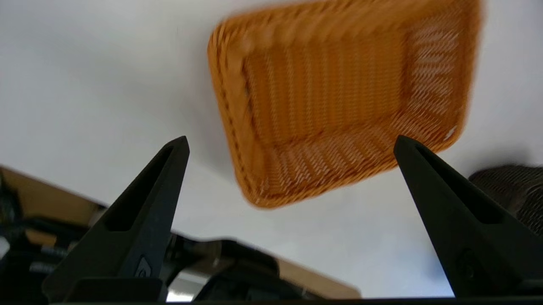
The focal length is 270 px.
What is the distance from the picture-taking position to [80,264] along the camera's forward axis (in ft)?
0.210

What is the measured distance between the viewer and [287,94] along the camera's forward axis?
0.342 m

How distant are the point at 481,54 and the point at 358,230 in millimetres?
352

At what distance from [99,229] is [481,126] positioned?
0.601m

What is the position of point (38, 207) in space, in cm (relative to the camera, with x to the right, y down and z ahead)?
(-28.5, 6.2, 32.6)

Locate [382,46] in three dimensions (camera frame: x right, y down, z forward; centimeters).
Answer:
(13.8, -14.3, 35.4)

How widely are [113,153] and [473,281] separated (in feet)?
1.115

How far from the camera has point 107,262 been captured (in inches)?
2.54

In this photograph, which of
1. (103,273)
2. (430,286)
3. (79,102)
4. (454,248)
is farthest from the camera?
(430,286)

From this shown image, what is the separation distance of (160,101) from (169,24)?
0.268 ft

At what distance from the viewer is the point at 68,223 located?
1.128 feet

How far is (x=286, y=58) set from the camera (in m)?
0.324

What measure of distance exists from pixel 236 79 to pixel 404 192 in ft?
1.194

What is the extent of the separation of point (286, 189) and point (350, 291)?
386mm

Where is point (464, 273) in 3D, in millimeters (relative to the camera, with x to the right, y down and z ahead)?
(55, 35, 80)

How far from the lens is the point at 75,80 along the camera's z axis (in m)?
0.274

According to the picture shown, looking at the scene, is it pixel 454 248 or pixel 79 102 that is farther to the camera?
pixel 79 102

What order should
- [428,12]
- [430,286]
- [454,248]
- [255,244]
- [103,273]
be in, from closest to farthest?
[103,273]
[454,248]
[428,12]
[255,244]
[430,286]

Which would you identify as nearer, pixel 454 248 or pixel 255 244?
pixel 454 248

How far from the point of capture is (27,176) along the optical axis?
0.295 metres

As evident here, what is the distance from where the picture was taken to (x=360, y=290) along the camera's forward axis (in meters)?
0.574

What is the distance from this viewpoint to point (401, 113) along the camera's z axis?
398 mm
